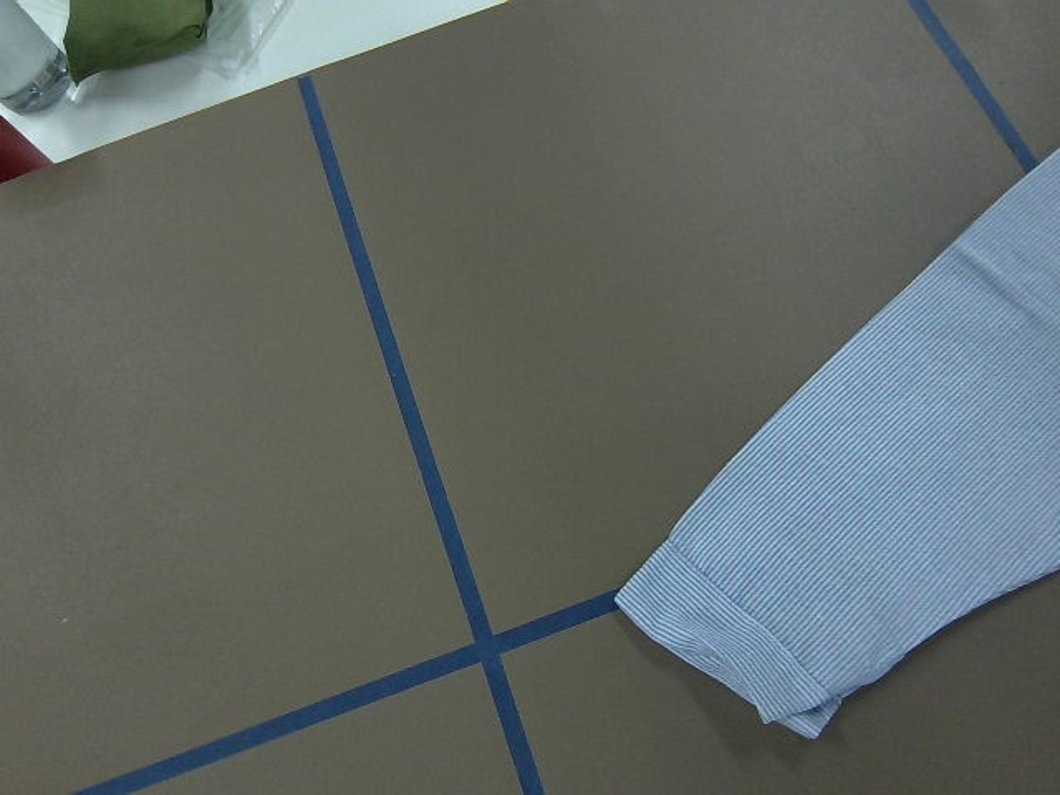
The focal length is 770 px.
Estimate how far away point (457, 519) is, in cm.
42.3
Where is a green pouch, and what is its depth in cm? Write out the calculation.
Position in the image: (111, 33)
Opposite edges: (65, 40), (202, 40)
Span in pixels = 202 − 65 = 137 px
True span ≈ 11.1 cm
Distance = focal length × true span ÷ span in pixels = 770 × 11.1 ÷ 137 = 62.4 cm
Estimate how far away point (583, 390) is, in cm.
44.0
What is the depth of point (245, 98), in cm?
52.4
